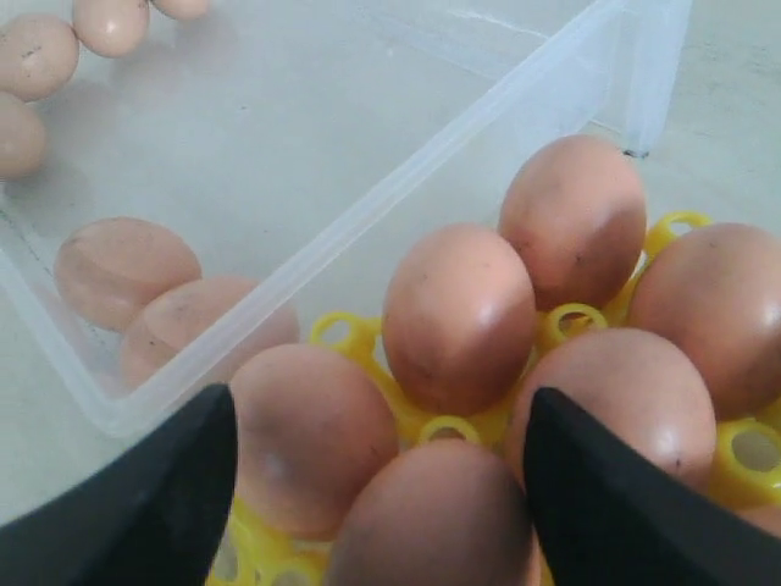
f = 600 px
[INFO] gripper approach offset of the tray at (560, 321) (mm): 47
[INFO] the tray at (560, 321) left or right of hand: right
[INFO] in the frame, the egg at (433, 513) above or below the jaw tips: below
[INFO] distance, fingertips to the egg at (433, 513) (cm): 2.2
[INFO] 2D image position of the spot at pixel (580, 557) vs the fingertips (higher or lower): lower
